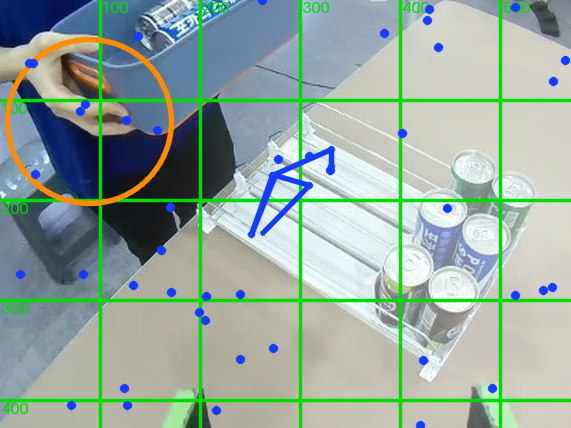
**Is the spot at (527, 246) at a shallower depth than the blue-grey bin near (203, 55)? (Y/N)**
N

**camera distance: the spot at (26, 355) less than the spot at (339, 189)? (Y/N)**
N

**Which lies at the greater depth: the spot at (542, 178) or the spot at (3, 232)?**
spot at (3, 232)

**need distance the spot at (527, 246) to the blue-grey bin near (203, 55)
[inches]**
19.0

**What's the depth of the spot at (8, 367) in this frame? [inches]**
60.9

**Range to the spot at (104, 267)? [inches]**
69.1

